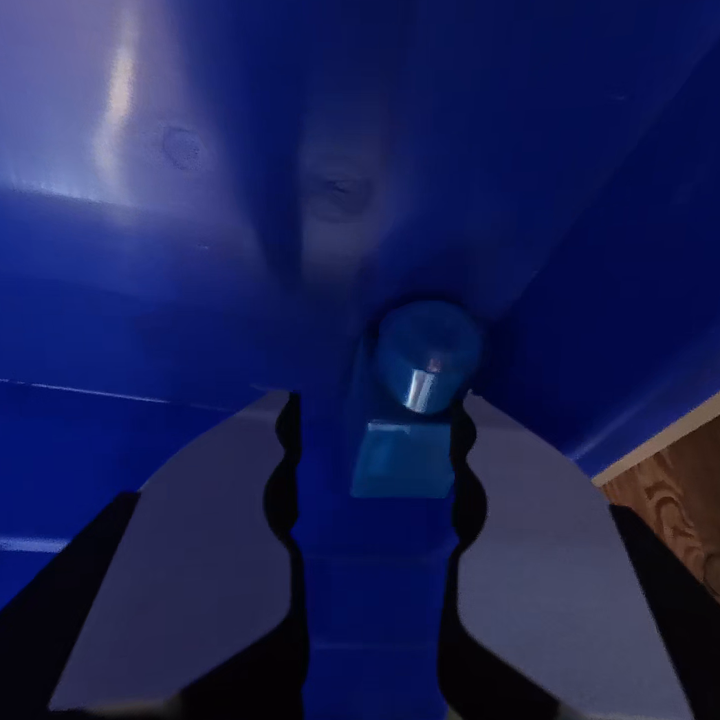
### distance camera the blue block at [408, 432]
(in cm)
14.1 cm

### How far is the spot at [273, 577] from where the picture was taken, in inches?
2.9 in

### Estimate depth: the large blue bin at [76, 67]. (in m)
0.107 m

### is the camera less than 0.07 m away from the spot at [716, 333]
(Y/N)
N

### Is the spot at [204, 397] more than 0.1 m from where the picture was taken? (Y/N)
Y

